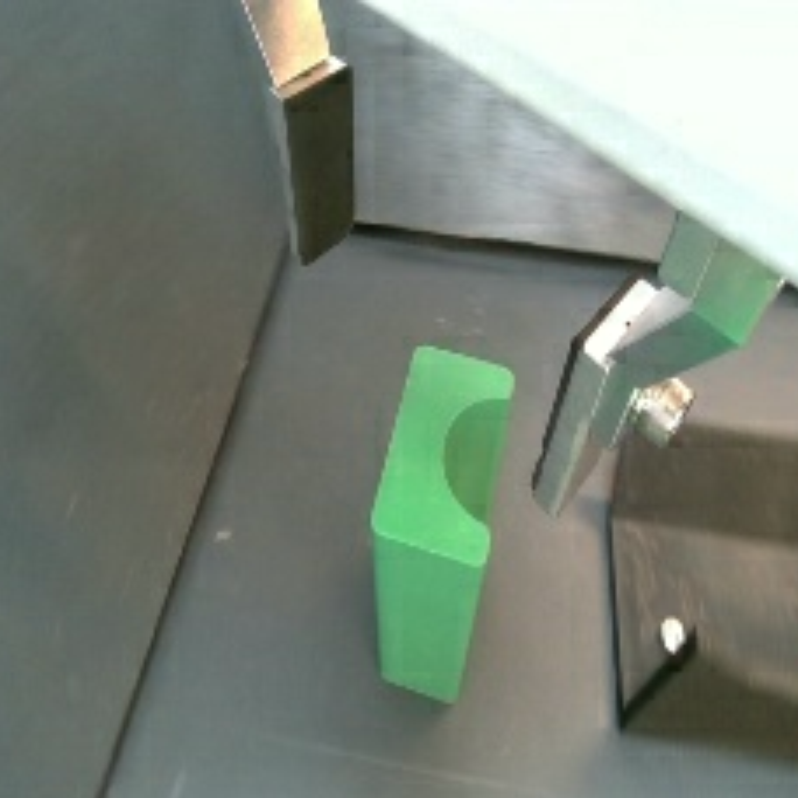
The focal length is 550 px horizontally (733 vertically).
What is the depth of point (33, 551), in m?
0.21
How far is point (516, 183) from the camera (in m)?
0.35
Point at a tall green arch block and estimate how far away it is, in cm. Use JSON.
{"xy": [439, 484], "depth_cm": 17.0}
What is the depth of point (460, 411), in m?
0.18
